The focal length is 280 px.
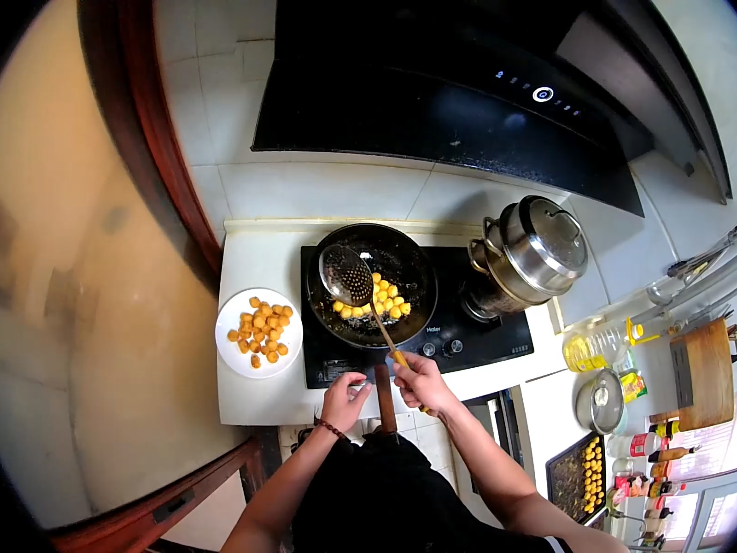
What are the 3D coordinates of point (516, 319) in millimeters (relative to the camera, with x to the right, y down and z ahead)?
(515, 153, 890)

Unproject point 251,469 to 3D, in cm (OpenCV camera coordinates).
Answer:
(-62.9, 100.3, 113.3)

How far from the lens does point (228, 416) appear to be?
0.62 meters

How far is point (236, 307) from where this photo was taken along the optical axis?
74.7cm

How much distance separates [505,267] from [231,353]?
2.465 ft

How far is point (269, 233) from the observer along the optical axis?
32.72 inches

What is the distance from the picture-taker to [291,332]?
746mm

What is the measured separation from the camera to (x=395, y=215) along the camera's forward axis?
908 millimetres

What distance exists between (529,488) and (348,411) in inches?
13.86

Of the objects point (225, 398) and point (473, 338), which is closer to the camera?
point (225, 398)

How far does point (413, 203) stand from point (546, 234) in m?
0.43

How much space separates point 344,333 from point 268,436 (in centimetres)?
98.7

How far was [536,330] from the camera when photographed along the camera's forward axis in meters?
0.92

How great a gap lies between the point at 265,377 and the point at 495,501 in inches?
23.74

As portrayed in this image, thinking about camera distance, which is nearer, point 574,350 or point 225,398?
point 225,398

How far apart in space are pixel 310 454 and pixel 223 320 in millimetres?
480

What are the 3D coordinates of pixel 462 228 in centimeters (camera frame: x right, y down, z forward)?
(35.1, -17.9, 100.7)

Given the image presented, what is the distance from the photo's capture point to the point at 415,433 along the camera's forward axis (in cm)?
138.1

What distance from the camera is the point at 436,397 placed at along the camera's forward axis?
1.380 feet

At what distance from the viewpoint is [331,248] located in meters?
0.65
